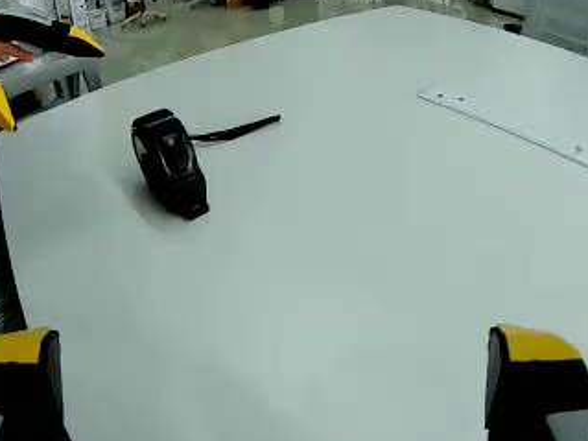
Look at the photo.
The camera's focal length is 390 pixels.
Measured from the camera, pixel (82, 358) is 247 millimetres away.
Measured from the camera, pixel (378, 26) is 880 millimetres away.
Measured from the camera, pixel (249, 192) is 393 millimetres away.
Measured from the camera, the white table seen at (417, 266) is 311 millimetres away.
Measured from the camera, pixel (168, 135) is 336 millimetres away.
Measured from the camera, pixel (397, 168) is 414 millimetres away.
